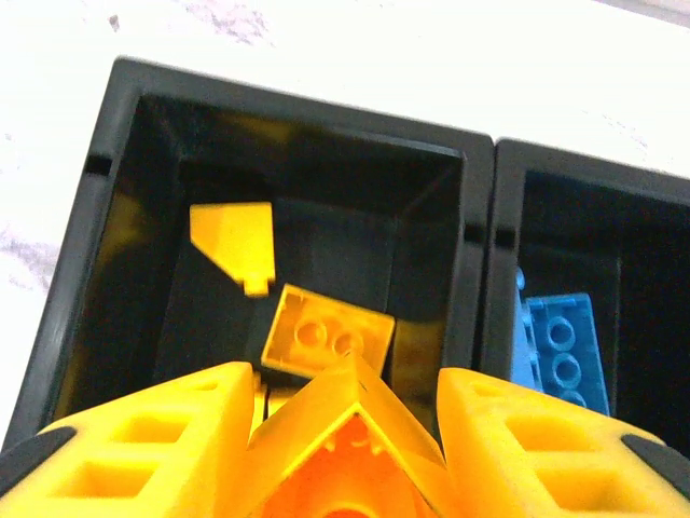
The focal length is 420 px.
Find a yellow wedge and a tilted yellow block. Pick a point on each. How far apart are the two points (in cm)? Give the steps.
Yellow wedge: at (232, 244), depth ~ 16.9 cm
Tilted yellow block: at (330, 337), depth ~ 17.2 cm
Difference in the image plane ~ 5.4 cm
Depth difference = 17.2 - 16.9 = 0.3 cm
Straight-line distance = sqrt(difference in the image plane**2 + depth difference**2) = sqrt(5.4**2 + 0.3**2) = 5.4 cm
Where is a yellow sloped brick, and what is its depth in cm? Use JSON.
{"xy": [355, 448], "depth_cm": 8.3}
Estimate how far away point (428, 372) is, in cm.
13.2
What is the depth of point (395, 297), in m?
0.187
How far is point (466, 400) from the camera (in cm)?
7.6
